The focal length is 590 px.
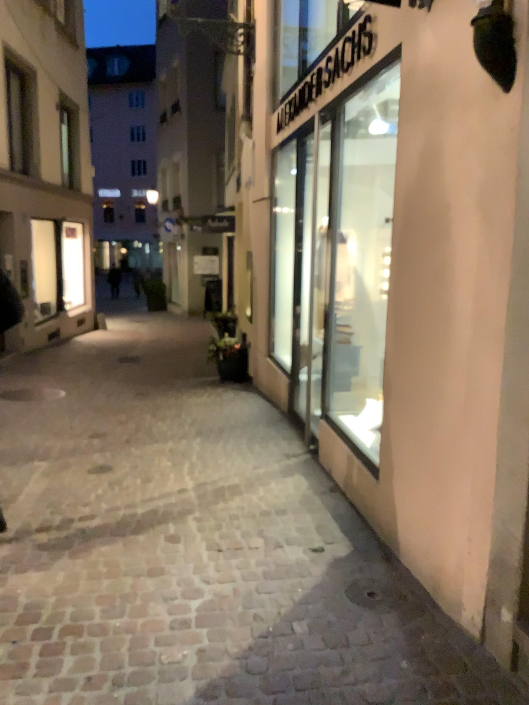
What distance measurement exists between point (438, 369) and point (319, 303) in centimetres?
185

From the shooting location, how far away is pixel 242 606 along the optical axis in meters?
2.43

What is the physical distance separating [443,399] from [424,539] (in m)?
0.65

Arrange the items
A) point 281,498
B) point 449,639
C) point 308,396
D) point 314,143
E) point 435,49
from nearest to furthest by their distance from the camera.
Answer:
point 449,639
point 435,49
point 281,498
point 314,143
point 308,396

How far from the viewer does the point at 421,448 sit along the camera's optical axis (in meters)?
2.62

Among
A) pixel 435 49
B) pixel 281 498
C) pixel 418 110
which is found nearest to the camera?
pixel 435 49

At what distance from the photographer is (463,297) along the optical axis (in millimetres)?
2229

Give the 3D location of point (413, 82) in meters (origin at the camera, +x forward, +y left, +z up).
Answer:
(2.67, -0.68, 1.18)

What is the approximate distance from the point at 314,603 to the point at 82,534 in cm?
132

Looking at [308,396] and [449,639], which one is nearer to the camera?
[449,639]

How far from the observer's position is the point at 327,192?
4.11 metres

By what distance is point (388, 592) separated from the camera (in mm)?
2541

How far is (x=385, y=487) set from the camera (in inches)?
118

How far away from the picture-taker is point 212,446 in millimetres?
4559

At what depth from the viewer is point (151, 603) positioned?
8.02 ft

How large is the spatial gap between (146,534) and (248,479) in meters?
0.94

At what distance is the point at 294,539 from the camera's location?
9.94ft

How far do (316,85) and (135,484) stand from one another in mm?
3091

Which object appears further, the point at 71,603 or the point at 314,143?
the point at 314,143

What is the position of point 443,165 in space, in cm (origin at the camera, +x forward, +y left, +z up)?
(236, -72, 72)

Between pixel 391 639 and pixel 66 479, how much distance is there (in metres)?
2.47

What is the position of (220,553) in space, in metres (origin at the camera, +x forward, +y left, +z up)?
(2.88, 0.21, -1.02)
